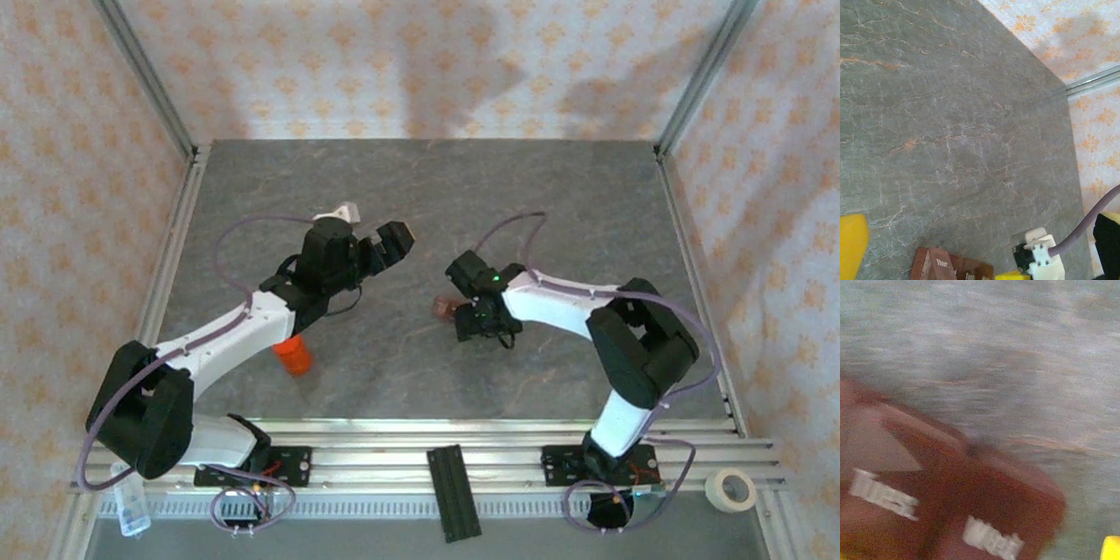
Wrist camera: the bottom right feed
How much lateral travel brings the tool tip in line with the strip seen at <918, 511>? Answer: Just about 2.0 cm left.
